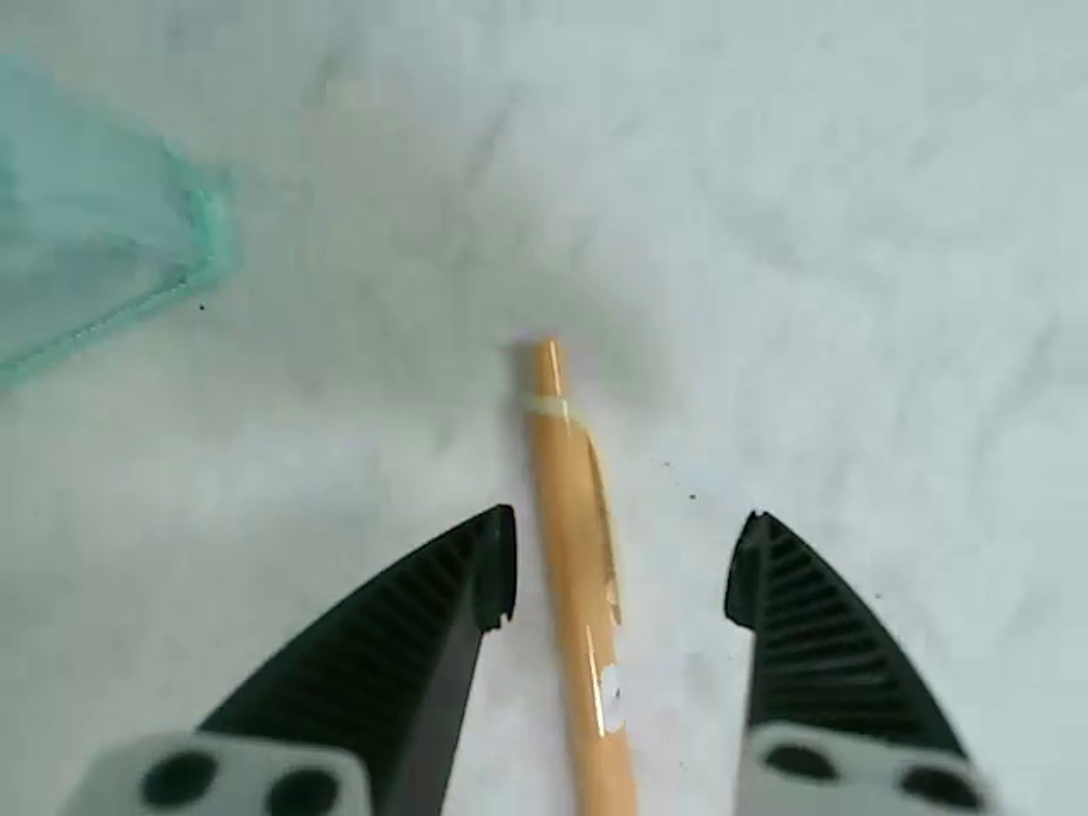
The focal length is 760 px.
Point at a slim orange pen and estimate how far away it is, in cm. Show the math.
Location: (570, 512)
Edge pixels: (548, 582), (617, 573)
Size in the image = sqrt((617 - 548)^2 + (582 - 573)^2) = 70 px
Real size ≈ 1.6 cm
Depth = focal length * real size / size in the image = 760 * 1.6 / 70 = 17.4 cm
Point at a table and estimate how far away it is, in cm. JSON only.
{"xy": [850, 204], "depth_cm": 17.3}
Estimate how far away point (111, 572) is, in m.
0.171
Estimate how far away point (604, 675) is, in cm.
17.9
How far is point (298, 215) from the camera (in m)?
0.162
